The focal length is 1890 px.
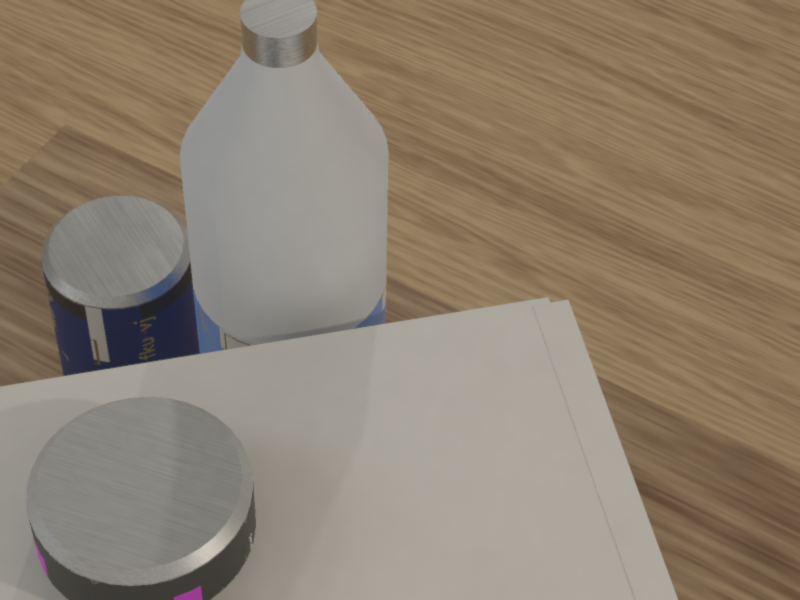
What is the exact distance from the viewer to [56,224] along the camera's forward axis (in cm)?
93.7

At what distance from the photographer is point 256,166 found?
0.762 metres

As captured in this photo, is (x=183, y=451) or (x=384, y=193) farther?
(x=384, y=193)

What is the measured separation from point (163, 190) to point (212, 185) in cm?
33.3

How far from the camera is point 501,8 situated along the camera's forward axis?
211.9 cm

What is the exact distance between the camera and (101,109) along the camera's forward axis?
2005 millimetres

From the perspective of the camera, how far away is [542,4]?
2124 millimetres

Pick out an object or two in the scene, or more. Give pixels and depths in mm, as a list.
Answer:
- can [142,503]: 702 mm

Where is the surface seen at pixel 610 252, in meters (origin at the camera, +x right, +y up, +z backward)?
(0.210, 0.047, -1.888)

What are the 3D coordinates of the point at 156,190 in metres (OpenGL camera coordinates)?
(-0.142, 0.064, -1.101)

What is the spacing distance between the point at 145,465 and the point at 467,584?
0.429 ft

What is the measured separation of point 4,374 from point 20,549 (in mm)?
296

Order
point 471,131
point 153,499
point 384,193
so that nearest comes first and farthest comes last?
point 153,499, point 384,193, point 471,131

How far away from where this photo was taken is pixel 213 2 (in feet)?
6.945

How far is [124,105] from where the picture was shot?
200.9 cm

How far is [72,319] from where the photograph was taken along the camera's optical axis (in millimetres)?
923

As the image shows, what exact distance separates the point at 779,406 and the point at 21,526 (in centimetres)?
114.8

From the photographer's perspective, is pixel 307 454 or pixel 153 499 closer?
pixel 153 499
